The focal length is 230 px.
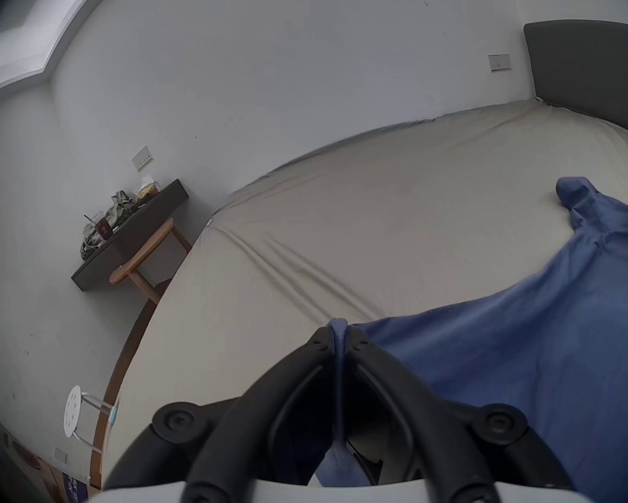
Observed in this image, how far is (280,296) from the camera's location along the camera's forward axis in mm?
428

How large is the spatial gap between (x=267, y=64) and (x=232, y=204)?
0.71m

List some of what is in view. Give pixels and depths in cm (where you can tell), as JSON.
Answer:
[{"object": "blue cloth", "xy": [341, 332]}, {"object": "wooden stool", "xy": [143, 254], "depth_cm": 77.4}, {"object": "white stool", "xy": [72, 409]}, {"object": "bed sheet", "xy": [413, 194], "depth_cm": 49.0}]

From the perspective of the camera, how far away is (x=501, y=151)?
0.46 metres

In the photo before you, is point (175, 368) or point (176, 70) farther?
point (176, 70)

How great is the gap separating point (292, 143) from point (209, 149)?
1.547ft

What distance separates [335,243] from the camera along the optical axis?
47.8 centimetres

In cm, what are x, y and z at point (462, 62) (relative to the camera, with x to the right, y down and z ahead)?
(74.3, -96.8, 71.3)

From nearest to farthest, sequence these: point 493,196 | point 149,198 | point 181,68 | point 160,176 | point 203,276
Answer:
1. point 493,196
2. point 203,276
3. point 181,68
4. point 149,198
5. point 160,176

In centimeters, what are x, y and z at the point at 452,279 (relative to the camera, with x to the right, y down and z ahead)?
(20.2, 4.5, 29.1)

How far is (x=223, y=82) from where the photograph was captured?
0.87 meters

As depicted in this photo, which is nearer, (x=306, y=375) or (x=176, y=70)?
(x=306, y=375)

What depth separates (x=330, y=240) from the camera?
496 mm

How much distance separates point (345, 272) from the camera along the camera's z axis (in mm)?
403

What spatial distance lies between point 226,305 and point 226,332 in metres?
0.08

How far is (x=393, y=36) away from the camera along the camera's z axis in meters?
0.69

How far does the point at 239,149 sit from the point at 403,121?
2.886ft

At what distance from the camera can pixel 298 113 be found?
3.218 ft
